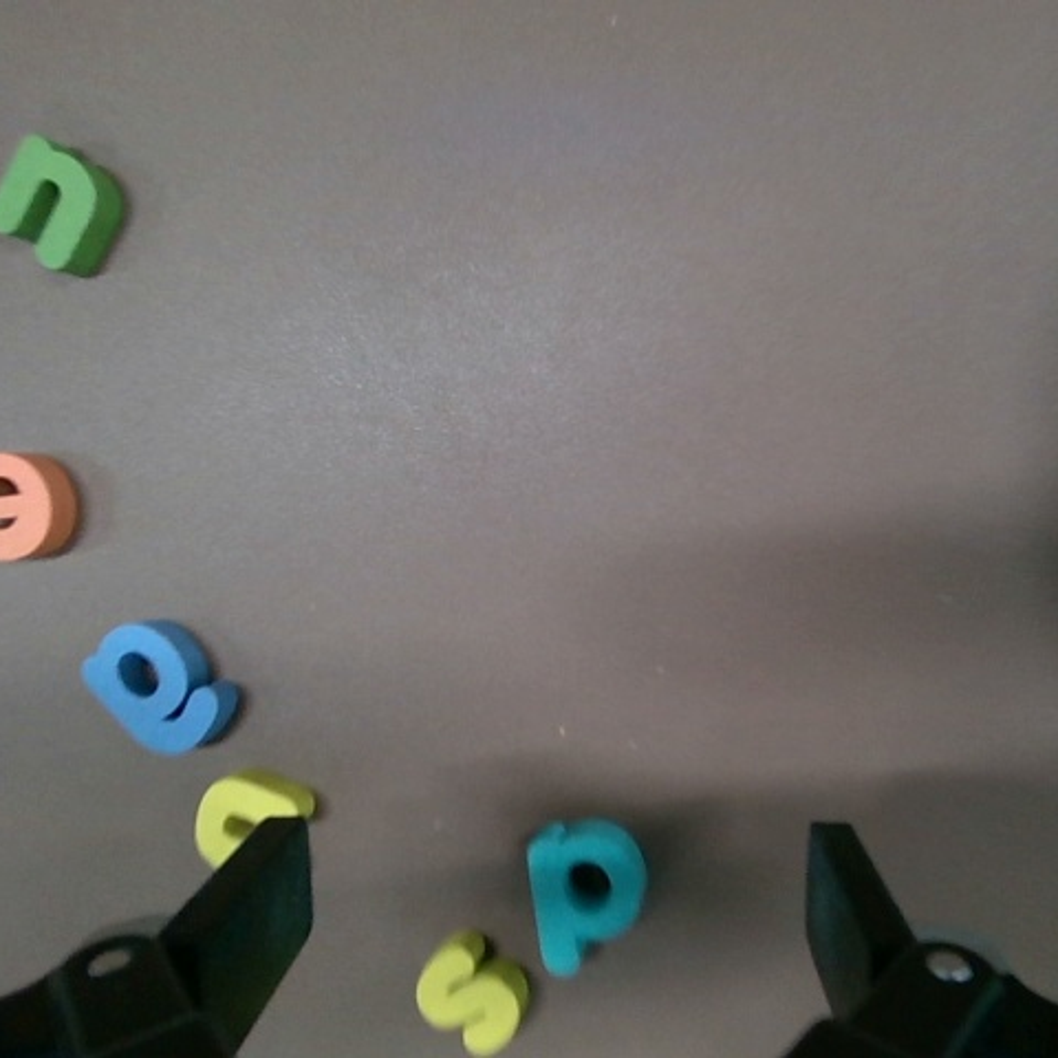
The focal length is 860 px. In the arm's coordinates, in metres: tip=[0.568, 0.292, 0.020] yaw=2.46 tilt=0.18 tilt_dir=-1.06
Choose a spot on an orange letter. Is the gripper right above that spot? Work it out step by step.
Orange letter: pixel (16, 501)
Going straight down, the gripper lands at: (595, 791)
Offset right in the picture ≈ -0.136 m
Offset up in the picture ≈ 0.067 m
Picture right, in the arm's axes = (cos(yaw), sin(yaw)) = (cos(2.46), sin(2.46)) = (-0.777, 0.630)
Picture up, in the arm's axes = (-sin(yaw), cos(yaw)) = (-0.630, -0.777)
Move = offset right × picture right + offset up × picture up = -0.136 × (-0.777, 0.630) + 0.067 × (-0.630, -0.777) = (0.063, -0.138) m
Goal = tip + move = (0.568, 0.292) + (0.063, -0.138) = (0.631, 0.154) m
Distance to move = √(0.063² + (-0.138)²) = 0.152 m
Lined up (within 0.02 m)? 0.152 ≥ 0.02, so no
